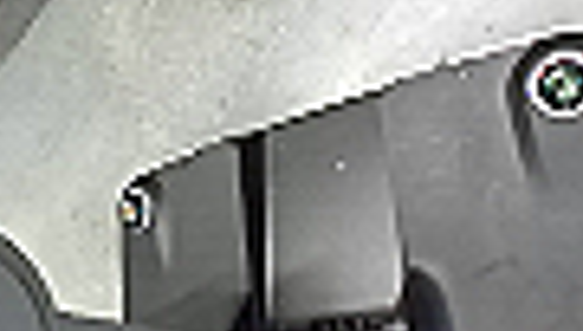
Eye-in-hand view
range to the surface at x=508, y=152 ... 51 cm
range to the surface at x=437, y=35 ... 83 cm
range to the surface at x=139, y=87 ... 121 cm
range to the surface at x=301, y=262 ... 67 cm
